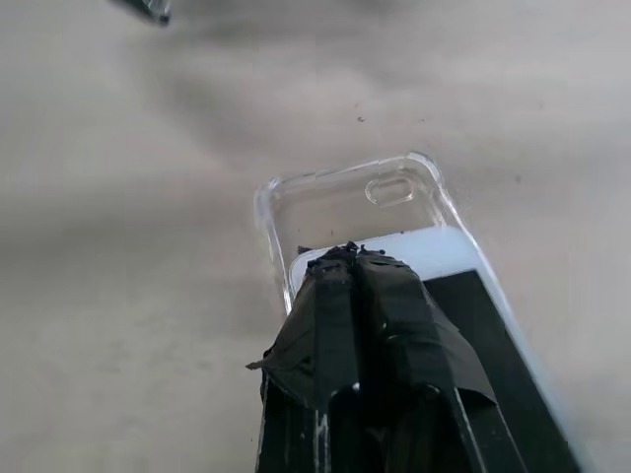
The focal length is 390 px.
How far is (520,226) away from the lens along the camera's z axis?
0.115 meters

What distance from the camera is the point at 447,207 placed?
0.116m

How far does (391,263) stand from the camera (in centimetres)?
10.0

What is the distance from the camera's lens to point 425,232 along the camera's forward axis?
10.9 centimetres

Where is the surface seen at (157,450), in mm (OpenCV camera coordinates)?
(-31, 44, 79)

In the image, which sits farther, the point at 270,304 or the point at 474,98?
the point at 474,98

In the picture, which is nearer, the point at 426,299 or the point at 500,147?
the point at 426,299

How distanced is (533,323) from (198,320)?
0.085 m

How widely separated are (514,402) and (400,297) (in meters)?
0.049

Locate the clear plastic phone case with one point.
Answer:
(335, 202)

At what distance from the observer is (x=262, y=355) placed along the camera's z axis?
89mm

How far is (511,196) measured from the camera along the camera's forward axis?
11.9 cm

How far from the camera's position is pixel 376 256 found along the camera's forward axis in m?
0.105

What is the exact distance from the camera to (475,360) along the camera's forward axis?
0.207 feet

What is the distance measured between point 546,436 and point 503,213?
0.196ft

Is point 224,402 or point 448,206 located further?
point 448,206

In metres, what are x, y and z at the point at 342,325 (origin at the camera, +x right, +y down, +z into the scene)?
(0.005, 0.014, 0.063)

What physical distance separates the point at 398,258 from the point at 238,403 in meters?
0.055
